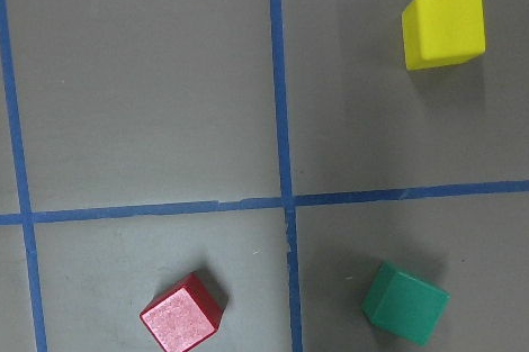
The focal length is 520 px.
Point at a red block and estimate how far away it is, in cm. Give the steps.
Position in the image: (180, 317)
Edge pixels: (155, 337), (211, 296)
Span in the image = √((211 - 155)² + (337 - 296)²) = 69 px
Real span ≈ 6.1 cm
Distance = focal length · real span / span in the image = 520 · 6.1 / 69 = 46.0 cm
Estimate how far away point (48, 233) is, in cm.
48.0
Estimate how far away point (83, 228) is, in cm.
47.8
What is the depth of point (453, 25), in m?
0.40
